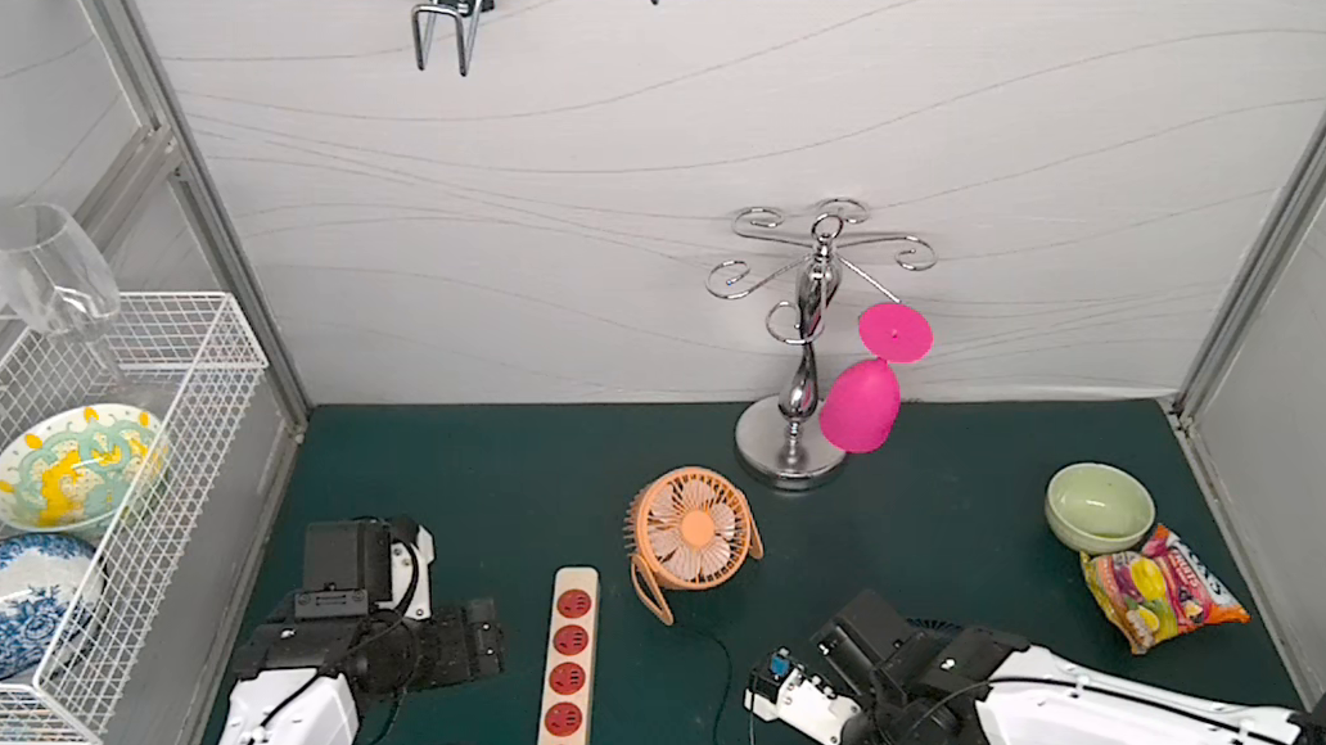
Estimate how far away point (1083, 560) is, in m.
1.045
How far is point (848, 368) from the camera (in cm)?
102.7
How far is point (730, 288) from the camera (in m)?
0.967
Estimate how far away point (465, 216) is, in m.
1.059
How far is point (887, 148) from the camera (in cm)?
99.4
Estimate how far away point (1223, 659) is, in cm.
100.7
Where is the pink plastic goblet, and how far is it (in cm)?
(860, 412), 101.7 cm
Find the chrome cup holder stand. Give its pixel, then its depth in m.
(785, 442), 1.189 m
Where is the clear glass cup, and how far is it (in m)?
(35, 247), 0.648 m
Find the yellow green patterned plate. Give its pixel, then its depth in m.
(82, 465), 0.723 m
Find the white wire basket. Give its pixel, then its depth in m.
(23, 558), 0.643 m
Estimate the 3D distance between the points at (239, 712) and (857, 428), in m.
0.687
